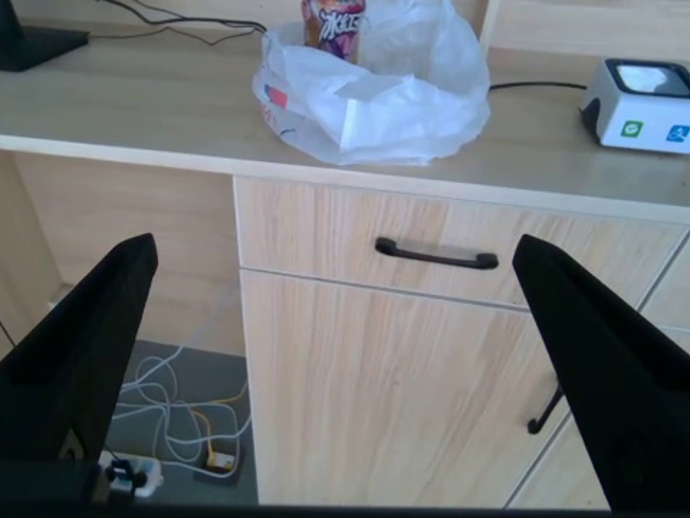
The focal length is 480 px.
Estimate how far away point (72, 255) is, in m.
1.174
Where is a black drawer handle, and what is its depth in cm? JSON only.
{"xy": [485, 261], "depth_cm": 45.1}
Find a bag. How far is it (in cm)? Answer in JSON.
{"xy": [393, 110], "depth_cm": 36.4}
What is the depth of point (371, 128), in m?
0.374
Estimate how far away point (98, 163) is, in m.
0.976
